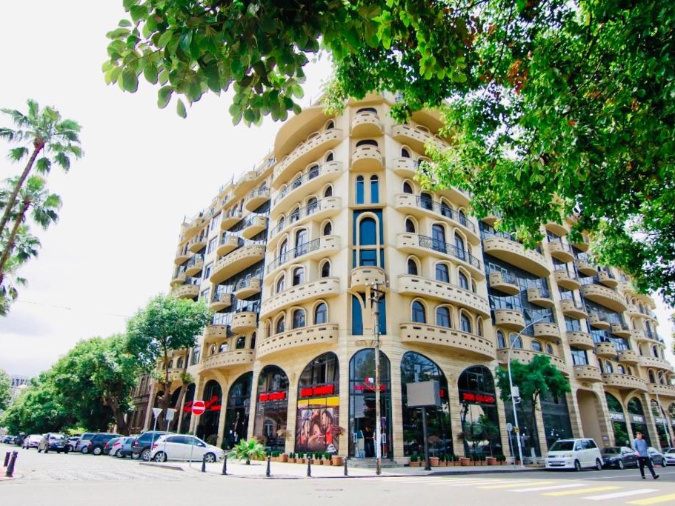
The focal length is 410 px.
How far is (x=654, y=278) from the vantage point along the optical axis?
13.9 m

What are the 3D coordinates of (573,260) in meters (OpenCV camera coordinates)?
(22.42, 0.71, 39.38)

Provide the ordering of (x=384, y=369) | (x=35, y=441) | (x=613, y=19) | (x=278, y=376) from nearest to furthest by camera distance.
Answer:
1. (x=613, y=19)
2. (x=384, y=369)
3. (x=278, y=376)
4. (x=35, y=441)

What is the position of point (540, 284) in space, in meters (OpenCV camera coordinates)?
(17.08, 2.69, 34.92)

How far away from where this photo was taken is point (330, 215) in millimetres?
27858

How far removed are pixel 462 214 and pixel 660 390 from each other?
2911 cm

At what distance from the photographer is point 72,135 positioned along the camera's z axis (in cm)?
2066

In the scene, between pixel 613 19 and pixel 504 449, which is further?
pixel 504 449

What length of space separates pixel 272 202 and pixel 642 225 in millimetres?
26175

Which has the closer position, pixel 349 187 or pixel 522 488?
pixel 522 488

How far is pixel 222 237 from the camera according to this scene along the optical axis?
134 feet

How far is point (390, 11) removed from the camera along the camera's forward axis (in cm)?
465

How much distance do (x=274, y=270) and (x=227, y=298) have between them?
331 inches

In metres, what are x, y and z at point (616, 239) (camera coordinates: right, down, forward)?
(8.71, -0.41, 12.99)

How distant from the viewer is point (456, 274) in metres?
26.9

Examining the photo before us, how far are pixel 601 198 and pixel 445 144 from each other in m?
23.6

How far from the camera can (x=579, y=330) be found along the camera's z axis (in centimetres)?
3578

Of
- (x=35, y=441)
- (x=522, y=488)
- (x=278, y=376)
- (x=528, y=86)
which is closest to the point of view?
(x=528, y=86)

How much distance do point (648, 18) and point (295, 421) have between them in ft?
79.5

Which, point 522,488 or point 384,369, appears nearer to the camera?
point 522,488

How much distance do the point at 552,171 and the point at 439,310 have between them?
17.6 m

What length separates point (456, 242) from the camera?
1128 inches

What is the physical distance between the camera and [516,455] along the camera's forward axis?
26.1 metres
